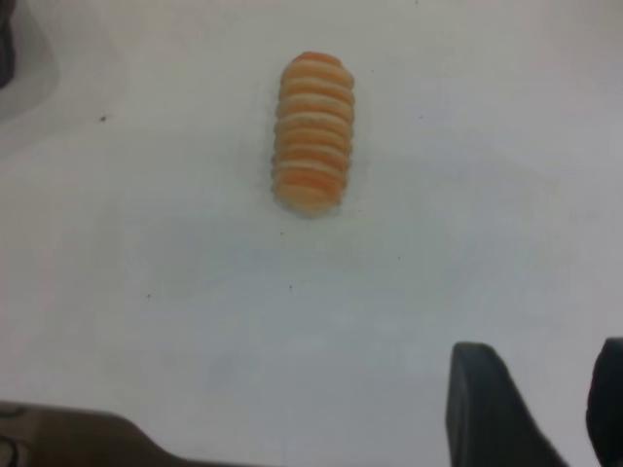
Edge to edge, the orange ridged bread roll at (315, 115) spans 62 millimeters.
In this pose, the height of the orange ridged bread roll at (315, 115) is 40 millimeters.
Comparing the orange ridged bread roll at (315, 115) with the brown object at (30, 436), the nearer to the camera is the brown object.
